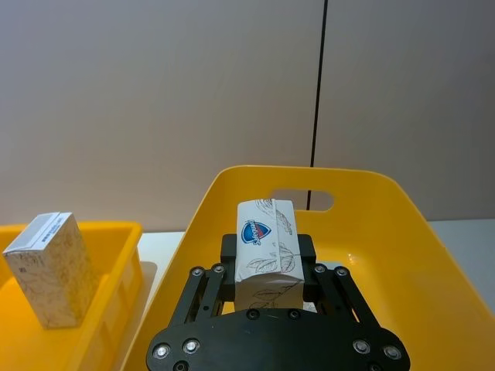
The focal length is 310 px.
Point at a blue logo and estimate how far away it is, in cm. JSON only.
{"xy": [255, 231], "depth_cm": 16.0}
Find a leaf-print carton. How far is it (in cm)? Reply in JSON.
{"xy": [268, 267], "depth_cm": 14.5}
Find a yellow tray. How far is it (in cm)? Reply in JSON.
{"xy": [373, 231], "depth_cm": 36.8}
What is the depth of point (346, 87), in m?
0.372
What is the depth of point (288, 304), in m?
0.153
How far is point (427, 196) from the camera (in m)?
0.450
